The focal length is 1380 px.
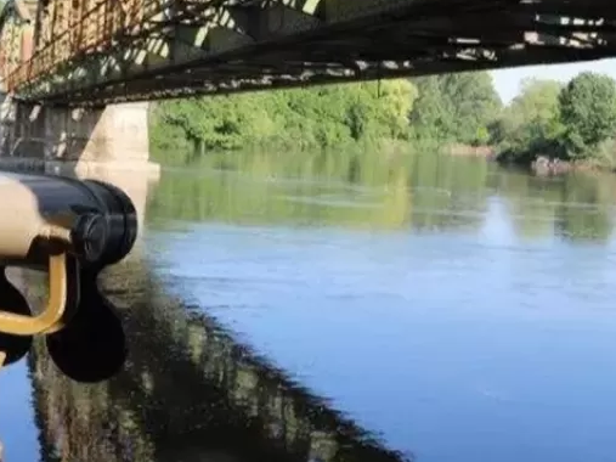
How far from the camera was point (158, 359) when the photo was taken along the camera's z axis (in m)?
14.1

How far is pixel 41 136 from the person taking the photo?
44269mm

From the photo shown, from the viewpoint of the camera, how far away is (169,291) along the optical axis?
18.9 m

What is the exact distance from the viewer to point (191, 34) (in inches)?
611

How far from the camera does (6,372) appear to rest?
12850 mm

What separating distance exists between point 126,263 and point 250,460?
11.6 meters

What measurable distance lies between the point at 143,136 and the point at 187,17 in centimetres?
2961

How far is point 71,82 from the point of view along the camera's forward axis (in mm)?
30082

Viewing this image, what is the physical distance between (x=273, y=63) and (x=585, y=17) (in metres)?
6.83

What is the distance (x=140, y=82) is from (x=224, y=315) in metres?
6.40

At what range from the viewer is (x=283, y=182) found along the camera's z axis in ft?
152

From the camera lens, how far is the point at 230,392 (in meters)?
12.7

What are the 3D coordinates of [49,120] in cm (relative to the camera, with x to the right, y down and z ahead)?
(-823, -350, 4393)

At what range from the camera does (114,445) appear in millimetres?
10389

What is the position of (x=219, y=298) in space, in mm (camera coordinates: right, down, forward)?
(-1175, 894, 18254)

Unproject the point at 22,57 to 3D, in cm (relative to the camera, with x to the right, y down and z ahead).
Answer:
(-1001, -607, 4844)

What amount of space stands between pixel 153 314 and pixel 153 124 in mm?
56330

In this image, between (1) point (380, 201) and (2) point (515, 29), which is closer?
(2) point (515, 29)

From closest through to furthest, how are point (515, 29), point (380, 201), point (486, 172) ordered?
1. point (515, 29)
2. point (380, 201)
3. point (486, 172)

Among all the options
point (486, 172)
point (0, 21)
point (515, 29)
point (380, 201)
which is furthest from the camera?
point (486, 172)

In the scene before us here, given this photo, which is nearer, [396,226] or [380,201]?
[396,226]

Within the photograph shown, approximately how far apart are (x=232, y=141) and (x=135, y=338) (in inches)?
2557

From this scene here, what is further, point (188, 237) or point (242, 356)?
point (188, 237)
